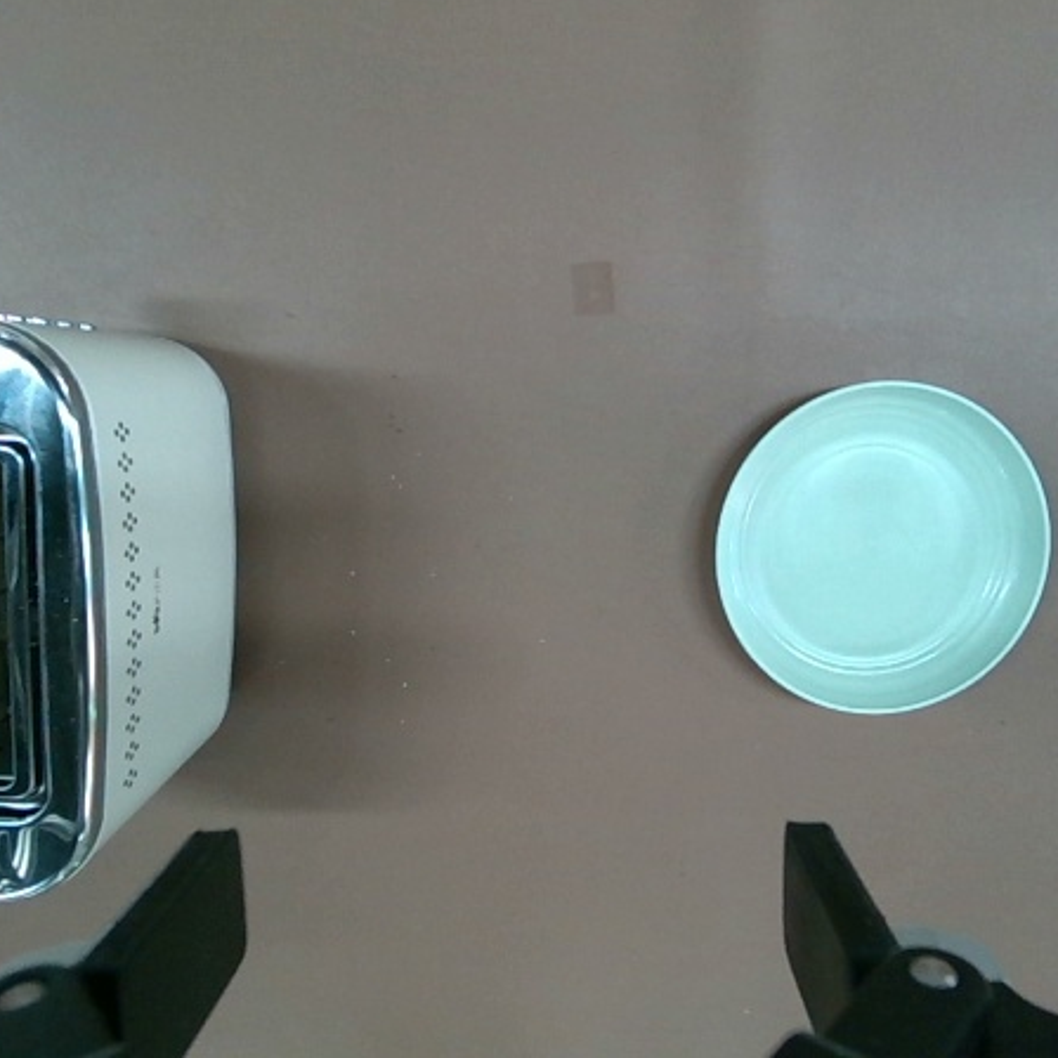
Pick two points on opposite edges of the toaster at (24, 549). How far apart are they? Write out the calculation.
True size ≈ 24.4 cm
Edges: (24, 319), (24, 896)
Apparent size = 896 − 319 = 577 px
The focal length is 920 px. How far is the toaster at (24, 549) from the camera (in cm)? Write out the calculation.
Distance from the camera = focal length × true size / apparent size = 920 × 24.4 / 577 = 38.9 cm
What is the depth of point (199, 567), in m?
0.47
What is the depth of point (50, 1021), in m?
0.10
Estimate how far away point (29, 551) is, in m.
0.36
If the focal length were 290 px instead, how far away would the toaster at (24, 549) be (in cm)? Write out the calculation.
Distance from the camera = focal length × true size / apparent size = 290 × 24.4 / 577 = 12.3 cm
